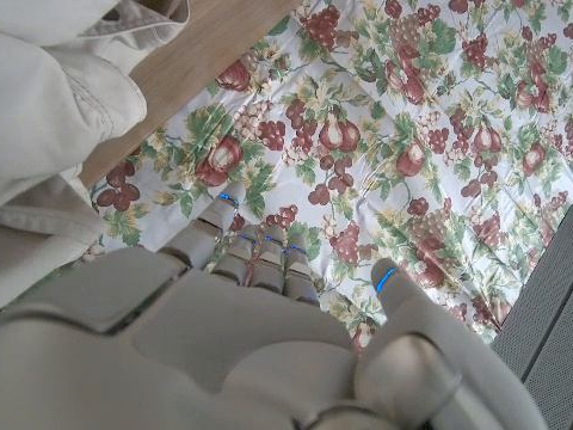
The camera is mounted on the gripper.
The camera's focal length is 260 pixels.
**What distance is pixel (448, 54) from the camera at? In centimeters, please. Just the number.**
61.0

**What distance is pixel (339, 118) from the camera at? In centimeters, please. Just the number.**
55.6

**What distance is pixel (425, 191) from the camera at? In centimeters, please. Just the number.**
56.6

